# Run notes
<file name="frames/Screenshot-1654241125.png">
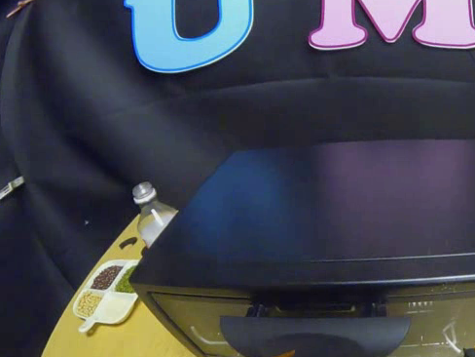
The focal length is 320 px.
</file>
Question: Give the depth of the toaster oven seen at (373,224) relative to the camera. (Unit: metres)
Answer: 0.187

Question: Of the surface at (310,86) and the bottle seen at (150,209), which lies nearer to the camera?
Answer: bottle seen at (150,209)

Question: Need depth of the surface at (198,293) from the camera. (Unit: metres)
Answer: 0.187

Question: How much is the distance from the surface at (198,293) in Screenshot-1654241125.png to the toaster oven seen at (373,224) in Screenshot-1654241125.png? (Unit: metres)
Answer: 0.122

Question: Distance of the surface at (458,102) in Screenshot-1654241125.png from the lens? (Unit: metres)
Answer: 0.595

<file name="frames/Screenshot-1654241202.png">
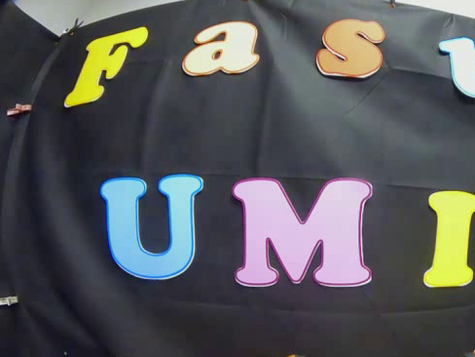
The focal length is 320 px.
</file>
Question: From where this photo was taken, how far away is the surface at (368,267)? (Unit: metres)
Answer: 0.788

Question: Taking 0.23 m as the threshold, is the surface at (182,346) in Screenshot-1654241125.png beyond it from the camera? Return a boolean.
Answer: true

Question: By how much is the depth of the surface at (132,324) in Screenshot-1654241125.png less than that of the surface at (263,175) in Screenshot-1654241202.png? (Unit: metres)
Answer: 0.476

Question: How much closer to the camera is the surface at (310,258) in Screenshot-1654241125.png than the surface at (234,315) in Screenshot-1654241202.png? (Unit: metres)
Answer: 0.680

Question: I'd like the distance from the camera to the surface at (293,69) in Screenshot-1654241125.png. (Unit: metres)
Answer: 0.693

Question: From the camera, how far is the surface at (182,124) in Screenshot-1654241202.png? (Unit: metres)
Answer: 0.978

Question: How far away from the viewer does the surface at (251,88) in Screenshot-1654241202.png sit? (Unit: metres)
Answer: 0.949

